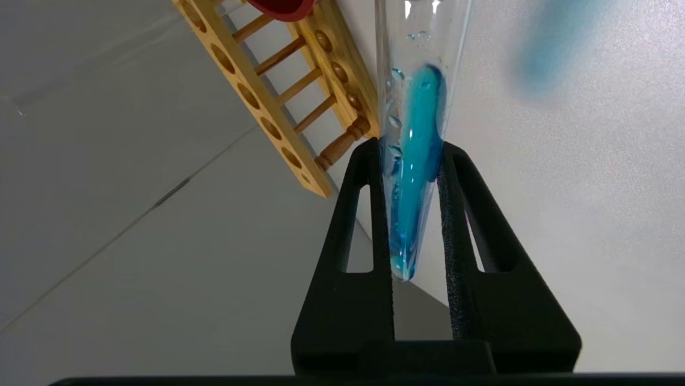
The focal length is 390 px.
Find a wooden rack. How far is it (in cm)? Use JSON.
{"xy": [322, 35], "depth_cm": 30.0}
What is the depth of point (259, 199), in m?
0.540
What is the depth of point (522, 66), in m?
0.201
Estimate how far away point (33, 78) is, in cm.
35.0
